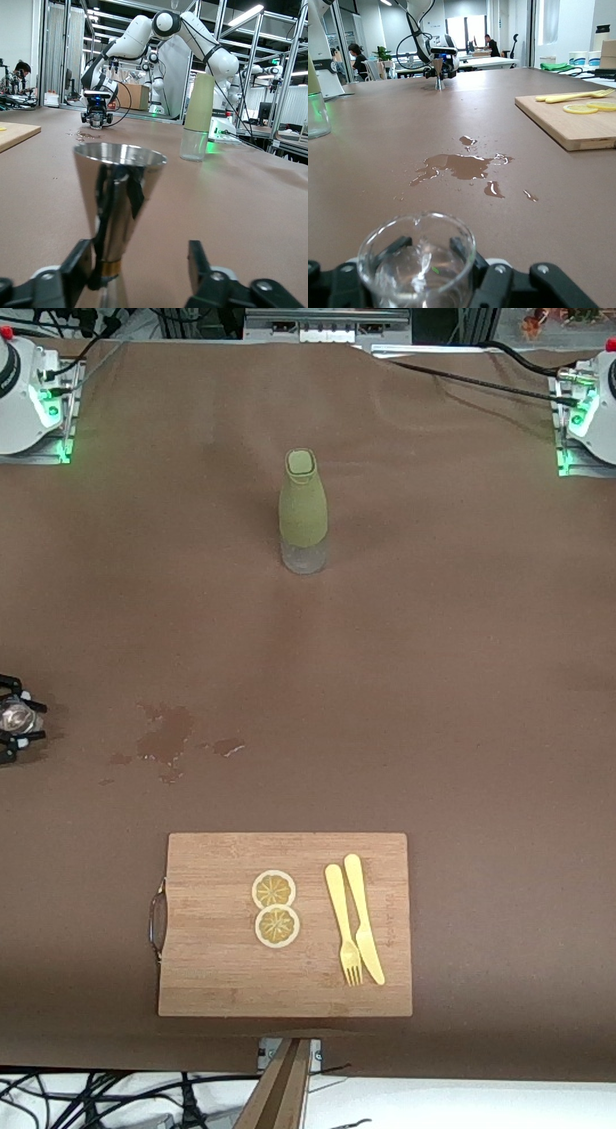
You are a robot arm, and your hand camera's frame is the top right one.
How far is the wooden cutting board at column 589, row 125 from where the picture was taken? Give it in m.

approx. 0.376 meters

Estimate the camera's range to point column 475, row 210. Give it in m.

approx. 0.226 meters

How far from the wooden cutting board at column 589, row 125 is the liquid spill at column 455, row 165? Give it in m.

approx. 0.214 meters

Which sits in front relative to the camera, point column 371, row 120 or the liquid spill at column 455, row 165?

the liquid spill at column 455, row 165

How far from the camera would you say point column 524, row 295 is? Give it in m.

approx. 0.101 meters

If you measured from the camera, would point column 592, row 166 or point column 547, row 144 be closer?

point column 592, row 166

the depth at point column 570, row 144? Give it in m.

approx. 0.334 meters

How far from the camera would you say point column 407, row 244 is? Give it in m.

approx. 0.145 meters

